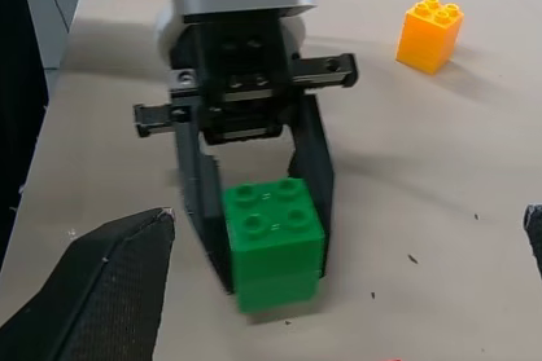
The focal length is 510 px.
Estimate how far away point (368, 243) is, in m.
0.231
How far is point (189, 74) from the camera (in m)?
0.197
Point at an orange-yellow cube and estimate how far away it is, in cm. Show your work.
Pixel: (431, 22)
Edge pixels: (419, 69), (438, 1)
Span in the image = √((438 - 419)² + (69 - 1)²) = 71 px
Physical span ≈ 4.6 cm
Depth = focal length × physical span / span in the image = 510 × 4.6 / 71 = 33.0 cm
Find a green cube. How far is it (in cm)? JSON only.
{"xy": [275, 232], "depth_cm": 17.3}
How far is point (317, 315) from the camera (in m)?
0.204
